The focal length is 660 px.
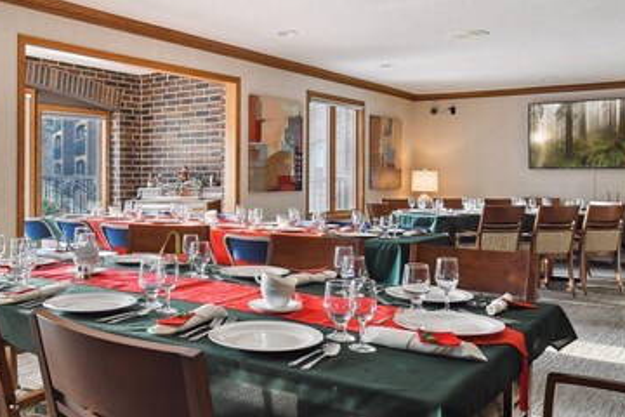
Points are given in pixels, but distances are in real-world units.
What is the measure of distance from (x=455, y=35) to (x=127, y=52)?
2860 mm

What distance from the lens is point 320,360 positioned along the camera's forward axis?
4.80 feet

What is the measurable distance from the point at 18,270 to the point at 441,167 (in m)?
8.29

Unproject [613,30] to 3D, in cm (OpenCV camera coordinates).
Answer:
(251, -151, 584)

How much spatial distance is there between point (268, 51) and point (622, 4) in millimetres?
3025

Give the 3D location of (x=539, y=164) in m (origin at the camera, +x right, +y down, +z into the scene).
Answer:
(2.99, -0.61, 9.26)

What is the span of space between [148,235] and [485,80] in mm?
6621

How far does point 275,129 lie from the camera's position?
677 centimetres

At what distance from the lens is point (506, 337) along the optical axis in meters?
1.72

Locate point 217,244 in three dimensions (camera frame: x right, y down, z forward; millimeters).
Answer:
(-632, 235, 4331)

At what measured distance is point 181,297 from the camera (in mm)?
2088

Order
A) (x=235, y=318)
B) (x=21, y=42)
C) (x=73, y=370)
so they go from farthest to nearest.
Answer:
(x=21, y=42)
(x=235, y=318)
(x=73, y=370)

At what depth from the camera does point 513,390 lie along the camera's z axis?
6.98 feet

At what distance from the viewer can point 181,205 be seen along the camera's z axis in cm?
603

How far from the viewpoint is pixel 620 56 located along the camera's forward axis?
7.06 m

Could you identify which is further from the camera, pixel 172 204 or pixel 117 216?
pixel 172 204

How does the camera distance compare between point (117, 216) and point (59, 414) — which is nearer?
point (59, 414)

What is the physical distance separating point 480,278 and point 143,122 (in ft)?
19.2

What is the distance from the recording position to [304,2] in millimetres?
4670

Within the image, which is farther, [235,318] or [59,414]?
[235,318]

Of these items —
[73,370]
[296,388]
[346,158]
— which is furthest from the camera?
[346,158]

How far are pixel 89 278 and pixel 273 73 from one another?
15.6ft

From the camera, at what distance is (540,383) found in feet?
12.2
